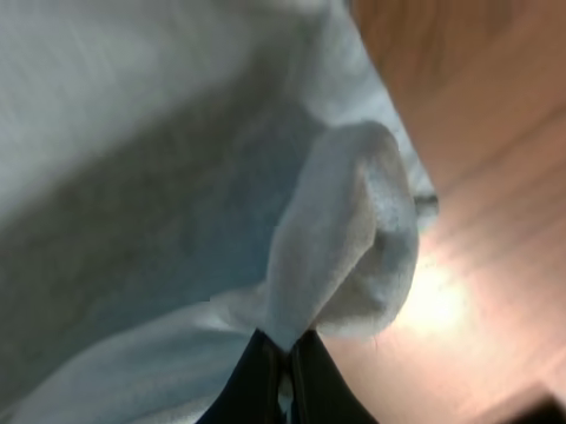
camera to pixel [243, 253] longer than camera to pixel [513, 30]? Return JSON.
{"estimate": true}
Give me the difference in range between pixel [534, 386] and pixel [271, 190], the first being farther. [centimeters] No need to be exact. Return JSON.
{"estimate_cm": 4}
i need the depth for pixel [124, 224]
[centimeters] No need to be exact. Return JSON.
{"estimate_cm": 22}
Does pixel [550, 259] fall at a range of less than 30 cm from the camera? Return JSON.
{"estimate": true}
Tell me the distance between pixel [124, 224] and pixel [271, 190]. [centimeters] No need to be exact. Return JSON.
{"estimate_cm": 9}
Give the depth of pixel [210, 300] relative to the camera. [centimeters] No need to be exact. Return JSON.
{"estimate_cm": 23}
